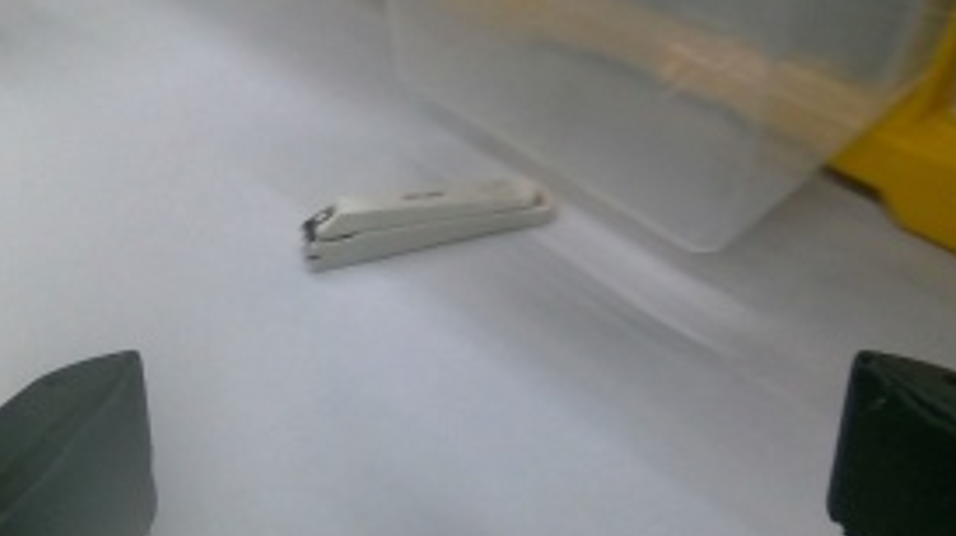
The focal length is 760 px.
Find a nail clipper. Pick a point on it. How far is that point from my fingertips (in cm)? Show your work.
Where the fingertips would meet: pixel (482, 390), depth ≈ 11.2 cm
Nail clipper: pixel (425, 218), depth ≈ 21.0 cm
Forward = object depth - fingertip depth = 21.0 - 11.2 = 9.8 cm
Right of the fingertips ≈ -0.8 cm
Down from the fingertips ≈ -4.0 cm
Distance = √(forward² + right² + down²) = √(9.8² + (-0.8)² + (-4.0)²) = 10.6 cm
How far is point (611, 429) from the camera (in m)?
0.173
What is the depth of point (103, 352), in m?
0.200
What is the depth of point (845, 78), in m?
0.164
